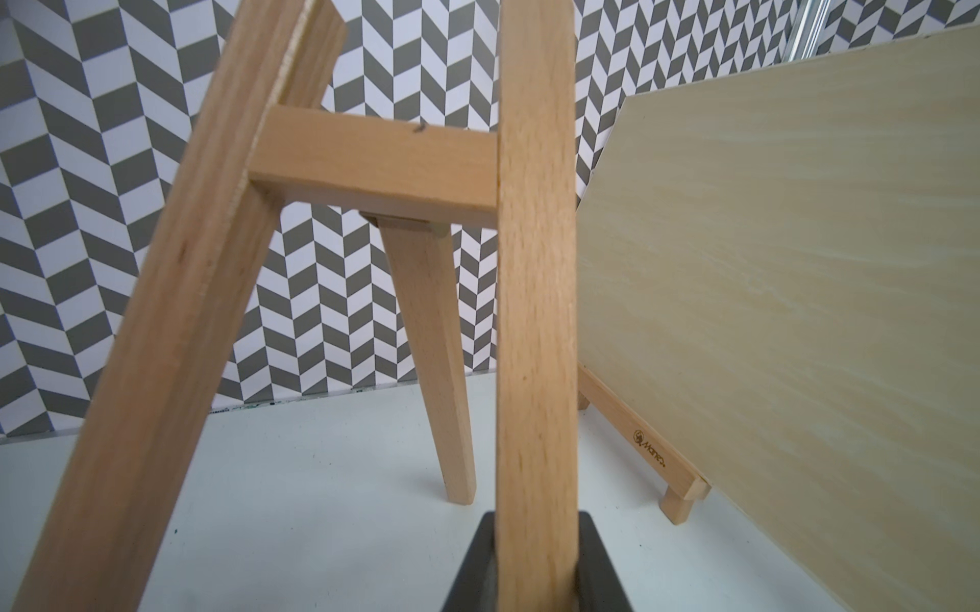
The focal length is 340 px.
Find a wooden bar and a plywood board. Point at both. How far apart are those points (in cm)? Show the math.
Wooden bar: at (127, 449), depth ≈ 8.2 cm
Plywood board: at (781, 207), depth ≈ 24.0 cm
Difference in the image plane ≈ 30.1 cm
Depth difference = 24.0 - 8.2 = 15.8 cm
Total distance = √(difference in the image plane² + depth difference²) = √(30.1² + 15.8²) = 34.0 cm
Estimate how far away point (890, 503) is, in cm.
17.6
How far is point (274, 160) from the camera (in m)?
0.090
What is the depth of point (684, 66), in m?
0.476
